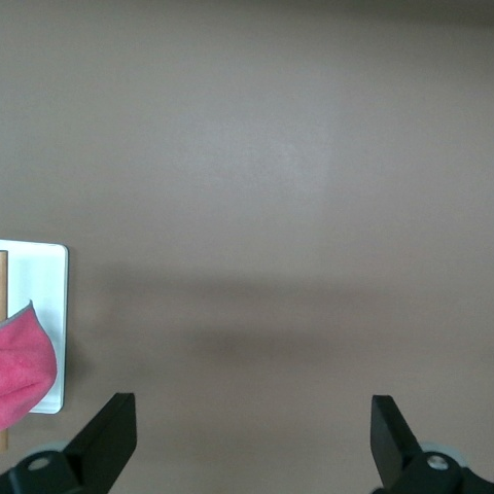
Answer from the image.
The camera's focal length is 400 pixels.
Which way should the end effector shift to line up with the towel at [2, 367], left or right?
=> Left
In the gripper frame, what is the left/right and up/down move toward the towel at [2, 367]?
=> 29.2 cm to the left and 8.7 cm down
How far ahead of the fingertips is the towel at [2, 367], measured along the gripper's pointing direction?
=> 25.7 cm
